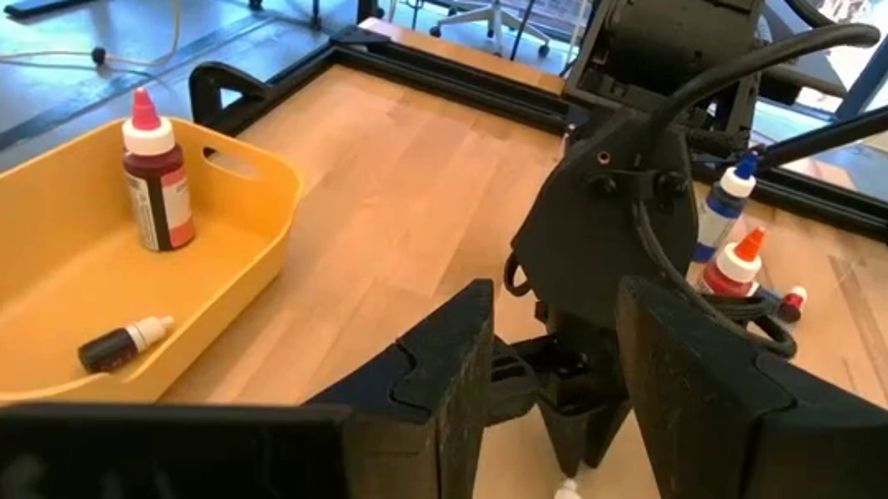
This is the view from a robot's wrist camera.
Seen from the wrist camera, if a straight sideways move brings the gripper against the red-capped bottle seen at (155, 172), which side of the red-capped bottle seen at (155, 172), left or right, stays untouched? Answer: left
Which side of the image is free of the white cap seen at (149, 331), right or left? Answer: right
